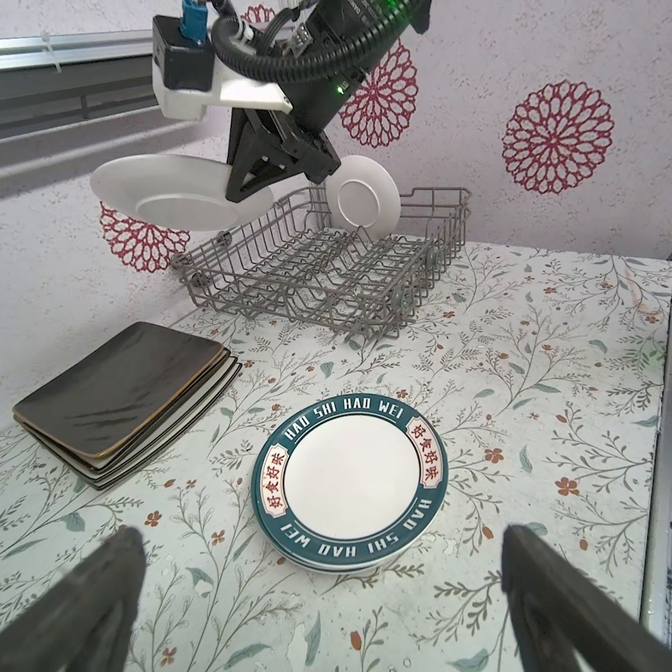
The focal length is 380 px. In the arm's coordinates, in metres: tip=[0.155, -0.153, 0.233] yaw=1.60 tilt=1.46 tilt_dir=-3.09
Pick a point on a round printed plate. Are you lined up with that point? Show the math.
Round printed plate: pixel (169, 199)
Going straight down, the gripper lands: below the image
Offset right in the image: about -0.139 m
Offset up in the image: about 0.308 m
Image right, in the arm's axes = (cos(yaw), sin(yaw)) = (cos(1.60), sin(1.60)) = (-0.029, 1.000)
Image up, in the arm's axes = (-sin(yaw), cos(yaw)) = (-1.000, -0.029)
Move = offset right * image right + offset up * image up = -0.139 * (-0.029, 1.000) + 0.308 * (-1.000, -0.029) = (-0.304, -0.148) m
New position = tip + move = (0.155, -0.153) + (-0.304, -0.148) = (-0.149, -0.301) m
Length of the move = sqrt((-0.304)^2 + (-0.148)^2) = 0.338 m
Lined up (within 0.02 m)? 0.338 >= 0.02, so no
